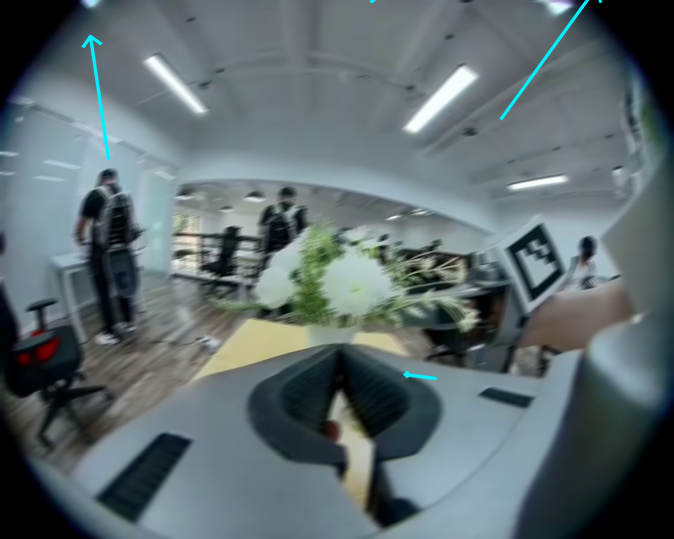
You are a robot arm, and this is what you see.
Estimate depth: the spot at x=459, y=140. 229 cm.
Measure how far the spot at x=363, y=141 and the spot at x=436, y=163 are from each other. 202 cm.
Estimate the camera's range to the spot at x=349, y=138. 301 cm.
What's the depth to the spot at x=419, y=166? 334 cm.
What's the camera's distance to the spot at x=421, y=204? 348 cm.
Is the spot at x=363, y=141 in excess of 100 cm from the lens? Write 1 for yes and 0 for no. 1
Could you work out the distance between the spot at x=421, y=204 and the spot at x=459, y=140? 169 cm.
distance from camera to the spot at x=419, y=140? 304 cm.
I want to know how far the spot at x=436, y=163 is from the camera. 338 cm.
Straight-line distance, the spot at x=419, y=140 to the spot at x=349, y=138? 174 cm.
